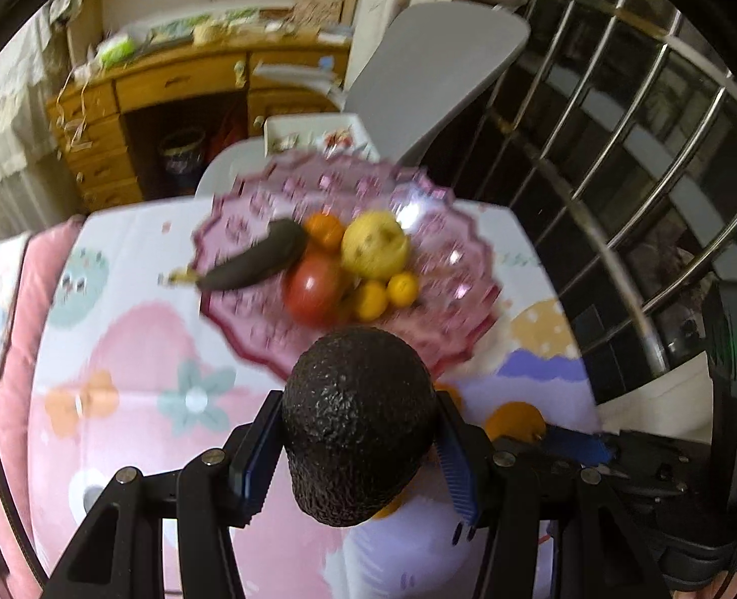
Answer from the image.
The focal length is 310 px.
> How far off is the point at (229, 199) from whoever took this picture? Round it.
Roughly 27 cm.
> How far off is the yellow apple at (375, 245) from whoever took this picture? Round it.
Roughly 27 cm.
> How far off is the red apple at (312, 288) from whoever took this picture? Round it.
Roughly 23 cm.
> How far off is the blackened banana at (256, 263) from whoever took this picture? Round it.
Roughly 21 cm.
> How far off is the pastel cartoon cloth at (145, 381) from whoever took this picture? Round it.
Roughly 22 cm.
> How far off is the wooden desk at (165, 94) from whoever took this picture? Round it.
Roughly 71 cm.
